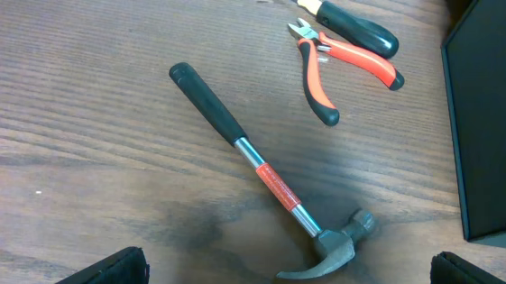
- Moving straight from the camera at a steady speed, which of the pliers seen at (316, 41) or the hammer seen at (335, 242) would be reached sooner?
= the hammer
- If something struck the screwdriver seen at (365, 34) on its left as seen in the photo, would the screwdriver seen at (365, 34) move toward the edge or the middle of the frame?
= the edge
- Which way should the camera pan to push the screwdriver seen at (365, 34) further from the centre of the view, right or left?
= left
